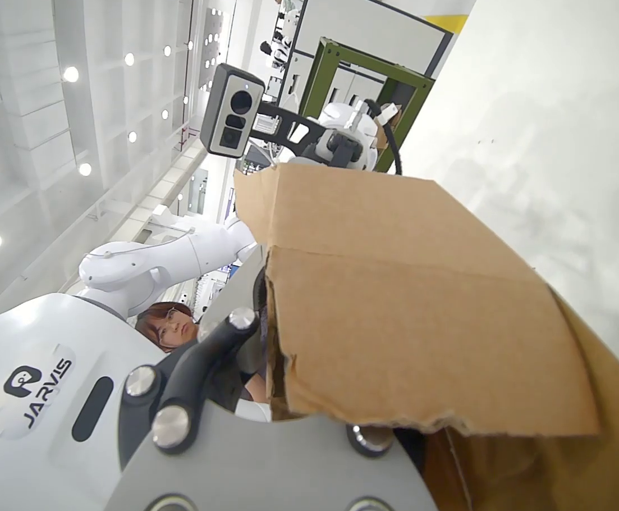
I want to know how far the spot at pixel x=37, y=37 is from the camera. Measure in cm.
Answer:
307 centimeters
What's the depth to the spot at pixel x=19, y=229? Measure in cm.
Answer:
357 centimeters
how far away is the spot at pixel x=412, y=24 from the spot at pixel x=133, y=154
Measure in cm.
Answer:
664 centimeters
